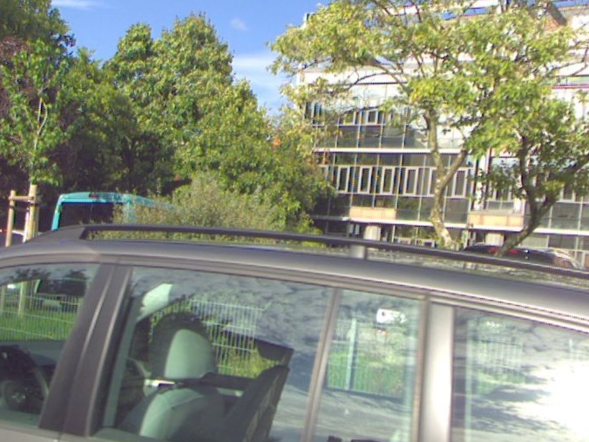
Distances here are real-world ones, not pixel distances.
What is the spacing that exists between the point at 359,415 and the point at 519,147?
12.7ft

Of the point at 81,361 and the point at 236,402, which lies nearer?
the point at 81,361

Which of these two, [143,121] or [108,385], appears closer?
[108,385]

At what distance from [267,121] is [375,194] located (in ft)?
132

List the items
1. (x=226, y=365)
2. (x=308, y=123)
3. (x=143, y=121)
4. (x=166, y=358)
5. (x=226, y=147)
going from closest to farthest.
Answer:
(x=166, y=358)
(x=226, y=365)
(x=308, y=123)
(x=226, y=147)
(x=143, y=121)

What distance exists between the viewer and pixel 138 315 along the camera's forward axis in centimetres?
235

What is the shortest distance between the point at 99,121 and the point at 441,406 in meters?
39.4

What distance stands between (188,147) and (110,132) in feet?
13.3

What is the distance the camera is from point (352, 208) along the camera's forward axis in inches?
1973

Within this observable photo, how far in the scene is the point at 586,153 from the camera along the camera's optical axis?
8605 millimetres

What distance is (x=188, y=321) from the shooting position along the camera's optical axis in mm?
2676

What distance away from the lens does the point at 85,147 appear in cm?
4125

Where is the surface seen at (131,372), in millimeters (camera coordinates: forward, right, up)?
(2416, -471, -419)

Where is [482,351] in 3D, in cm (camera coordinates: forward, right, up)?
(190, 41, -28)

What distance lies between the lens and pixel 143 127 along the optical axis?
45.7 meters

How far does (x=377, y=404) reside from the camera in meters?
3.45

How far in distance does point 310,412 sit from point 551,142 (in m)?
5.86

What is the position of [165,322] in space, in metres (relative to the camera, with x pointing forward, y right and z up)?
(2.62, -0.40, -0.30)

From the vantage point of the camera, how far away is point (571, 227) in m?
43.8

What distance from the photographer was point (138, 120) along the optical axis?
46.0m

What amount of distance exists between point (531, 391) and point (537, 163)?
6002mm

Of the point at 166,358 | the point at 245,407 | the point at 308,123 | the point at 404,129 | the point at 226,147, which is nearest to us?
the point at 166,358

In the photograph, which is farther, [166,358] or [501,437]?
[166,358]
